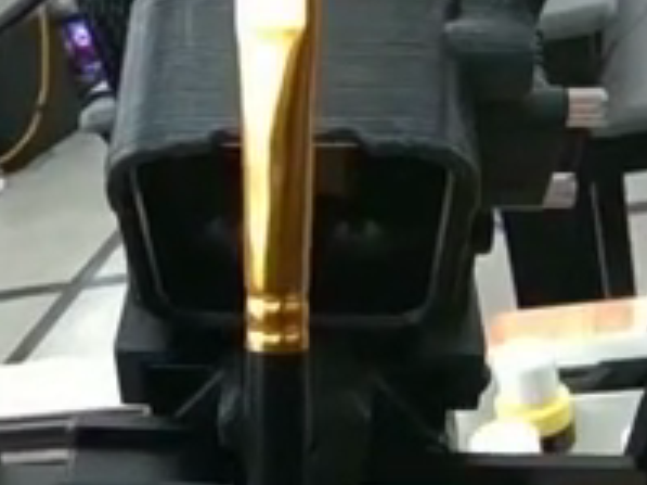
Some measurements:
Q1. Along the optical axis, what's the offset from pixel (261, 447) to pixel (382, 115)?
A1. 43 millimetres

Q2. Depth estimate for pixel (63, 262), please.
A2. 3600 millimetres

Q3. Estimate the real-world distance between pixel (63, 262) and pixel (27, 216).
A3. 642 millimetres

Q4. how far away is pixel (261, 447) from pixel (4, 340)
A4. 3156 millimetres

Q5. Depth of pixel (27, 216) from the viewer?
A5. 4151 millimetres

